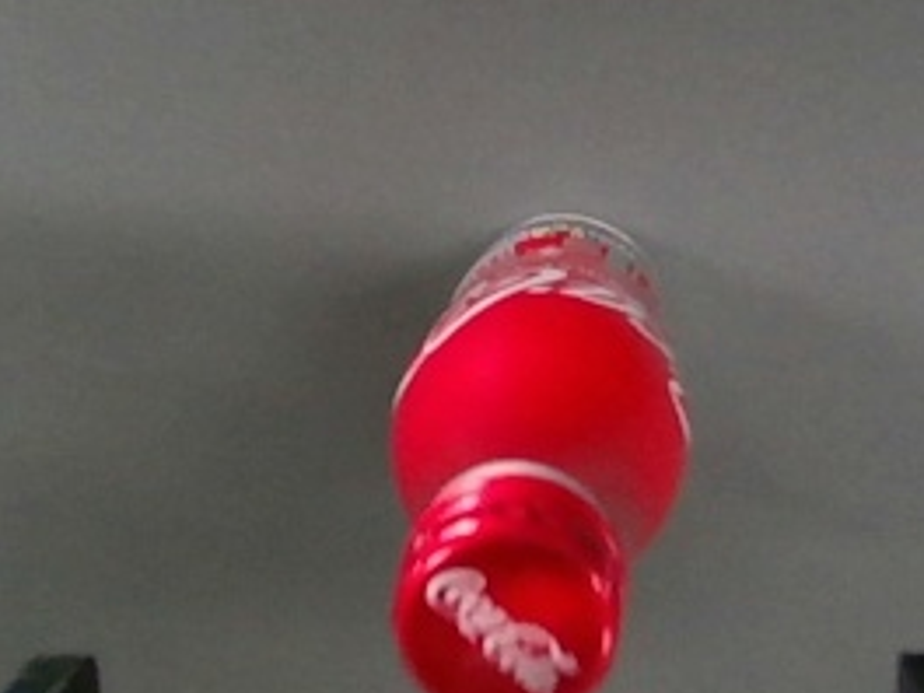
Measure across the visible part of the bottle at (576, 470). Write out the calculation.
Physical size ≈ 4.6 cm
Endpoints: (393, 470), (684, 470)
Size in pixels = 684 - 393 = 291 px
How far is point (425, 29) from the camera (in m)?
0.33
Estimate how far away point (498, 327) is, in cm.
21.8
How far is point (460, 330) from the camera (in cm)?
22.4
